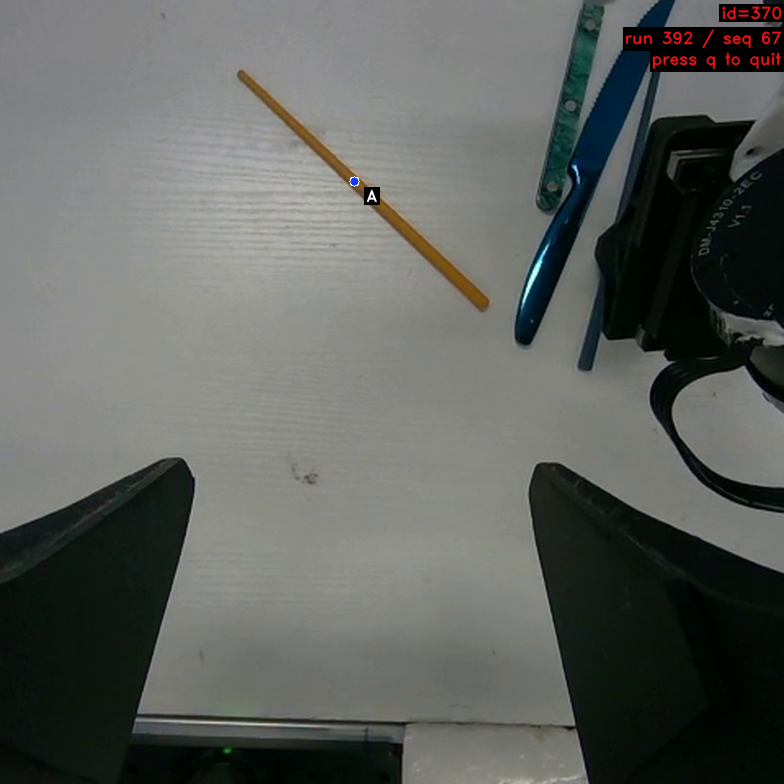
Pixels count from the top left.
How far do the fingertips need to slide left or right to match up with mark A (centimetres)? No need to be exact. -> Measured left/right from the fingertips, mark A sits 1 centimeter to the left.
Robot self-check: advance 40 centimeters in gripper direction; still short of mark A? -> no
